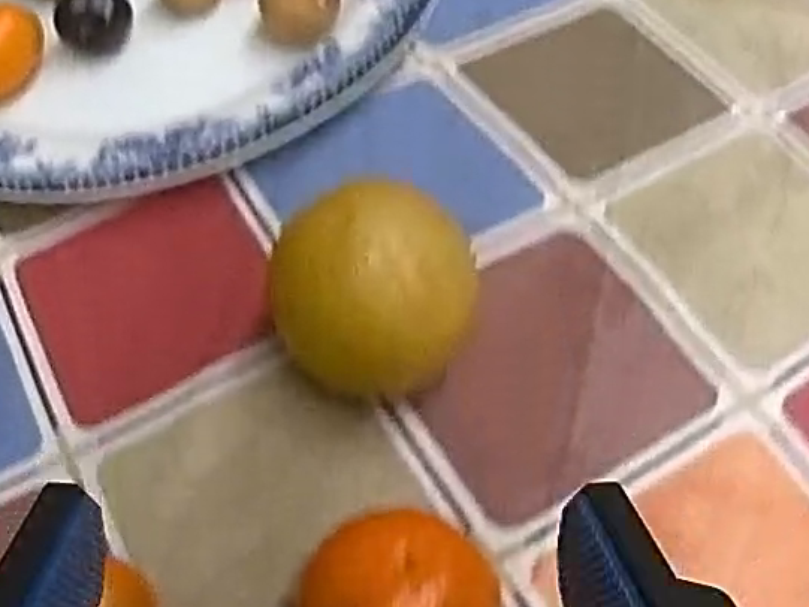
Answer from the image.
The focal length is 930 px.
In a left-to-right mirrored copy of this picture, which half holds the part of the blue-rimmed plate at 196,96: right or left? right
Suppose you stand behind the camera facing the same way. Which shoulder, right or left, is the blue-rimmed plate at 196,96 closer to? left
